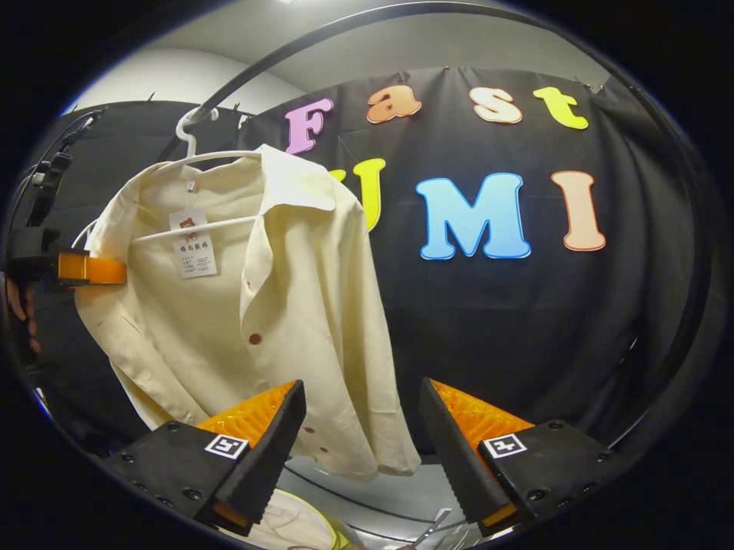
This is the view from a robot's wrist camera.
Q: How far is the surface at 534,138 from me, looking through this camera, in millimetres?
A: 550 millimetres.
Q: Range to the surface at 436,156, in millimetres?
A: 695 millimetres.
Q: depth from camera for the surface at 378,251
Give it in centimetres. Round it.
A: 79 centimetres.
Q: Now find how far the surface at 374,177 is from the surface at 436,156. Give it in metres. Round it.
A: 0.23 metres.
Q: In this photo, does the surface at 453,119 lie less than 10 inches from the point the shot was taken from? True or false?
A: False.
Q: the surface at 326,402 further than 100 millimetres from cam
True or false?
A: True.
